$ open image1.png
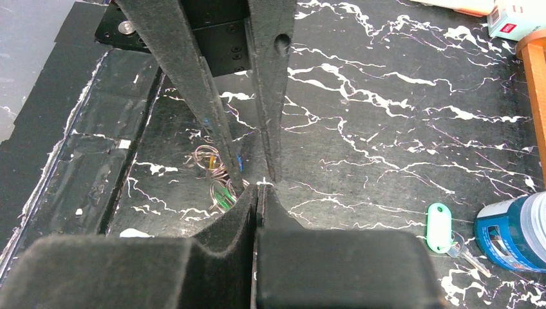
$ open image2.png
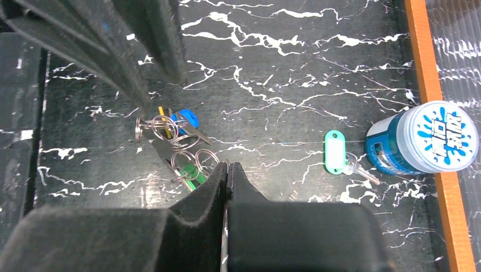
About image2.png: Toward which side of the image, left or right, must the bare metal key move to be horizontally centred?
Left.

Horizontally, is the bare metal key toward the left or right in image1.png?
Right.

